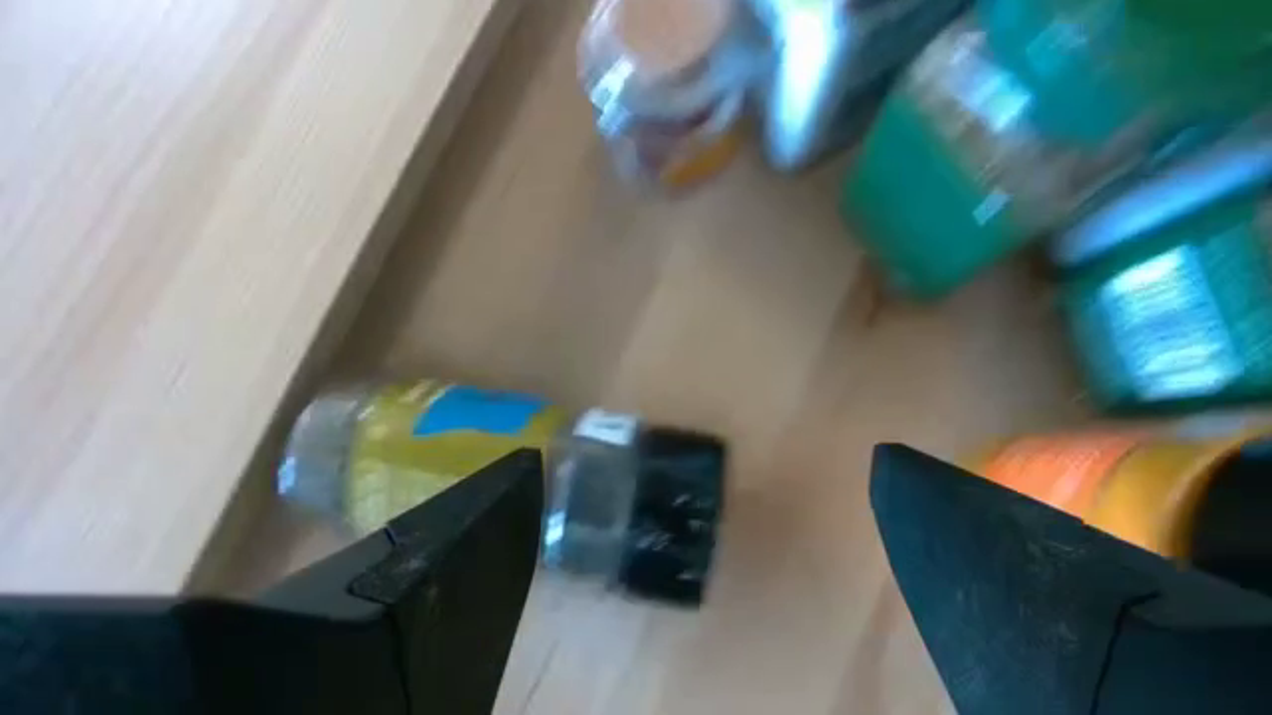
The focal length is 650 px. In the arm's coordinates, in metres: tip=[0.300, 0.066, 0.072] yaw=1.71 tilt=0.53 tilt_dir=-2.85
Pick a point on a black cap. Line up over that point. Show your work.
Black cap: pixel (678, 507)
Where the gripper would land: (700, 474)
Error right in the picture ≈ -0.005 m
Error up in the picture ≈ -0.006 m
Picture right, in the arm's axes = (cos(yaw), sin(yaw)) = (cos(1.71), sin(1.71)) = (-0.139, 0.990)
Picture up, in the arm's axes = (-sin(yaw), cos(yaw)) = (-0.990, -0.139)
Move = error right × picture right + error up × picture up = -0.005 × (-0.139, 0.990) + (-0.006) × (-0.990, -0.139) = (0.007, -0.004) m
New position = tip + move = (0.300, 0.066) + (0.007, -0.004) = (0.307, 0.062) m
Length of the move = √(0.007² + (-0.004)²) = 0.008 m
Already lined up (within 0.02 m)? 0.008 < 0.02, so yes
